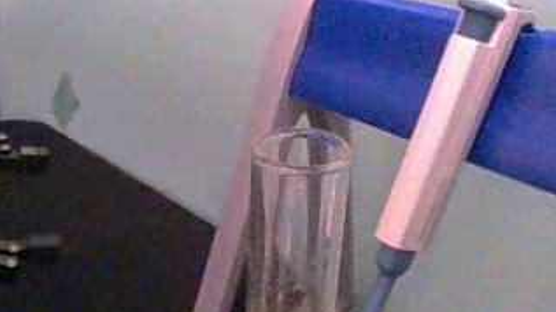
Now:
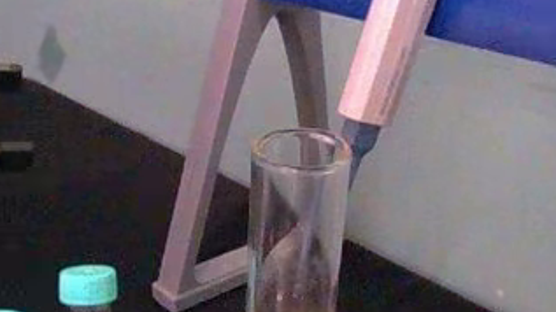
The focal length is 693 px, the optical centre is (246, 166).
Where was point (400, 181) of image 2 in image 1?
[422, 267]
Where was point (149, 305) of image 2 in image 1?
out of view
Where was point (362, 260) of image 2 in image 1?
out of view
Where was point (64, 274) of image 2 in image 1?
out of view
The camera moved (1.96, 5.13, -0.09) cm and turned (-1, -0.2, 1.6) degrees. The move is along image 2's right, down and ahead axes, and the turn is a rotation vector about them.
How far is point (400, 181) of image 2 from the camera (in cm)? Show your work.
Same point in image 1: (422, 267)
Lens distortion: small
Without the rotation = (422, 267) rotated by (1, 0.2, -1.6) degrees = (427, 250)
Parallax in y = 250 − 181 = 69 px
Pixels from centre = 250 − 166 = 84 px
Depth = (focal length × move down − pixels from centre × move ahead) / parallax = (693 × 5.13 − 84 × (-0.09)) / 69 = (3555.09 − (-7.56)) / 69 = 3562.65 / 69 = 51.6 cm
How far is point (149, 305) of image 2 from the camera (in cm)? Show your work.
Same point in image 1: out of view, so can't triangulate
Estimated depth ≈ 46.1 cm
